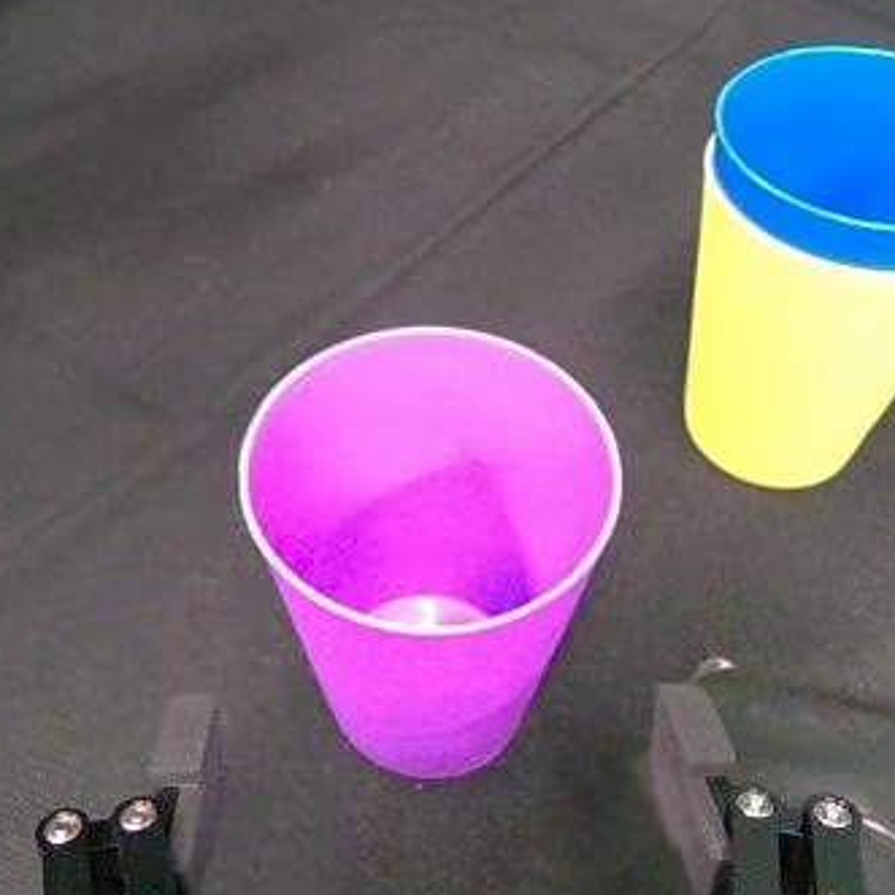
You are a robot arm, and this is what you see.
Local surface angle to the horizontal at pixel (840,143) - 80 deg
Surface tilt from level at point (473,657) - 82 deg
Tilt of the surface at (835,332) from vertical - 7 deg
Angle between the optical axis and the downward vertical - 38 deg
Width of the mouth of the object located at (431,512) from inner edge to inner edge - 0.06 m
